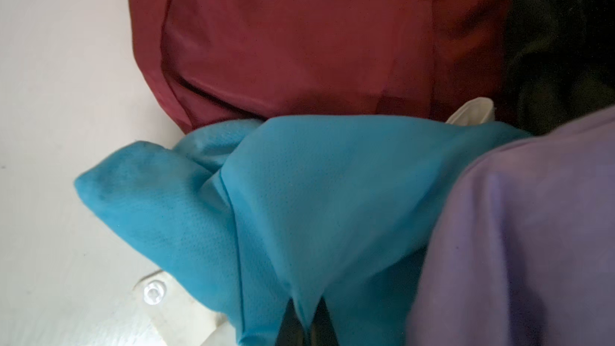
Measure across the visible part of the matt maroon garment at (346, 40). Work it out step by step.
Actual size ~ 23.2 cm
Edge pixels: (133, 40), (501, 40)
Apparent size = 501 - 133 = 368 px
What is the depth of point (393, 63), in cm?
15.1
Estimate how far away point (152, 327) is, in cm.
13.8
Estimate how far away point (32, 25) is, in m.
0.141
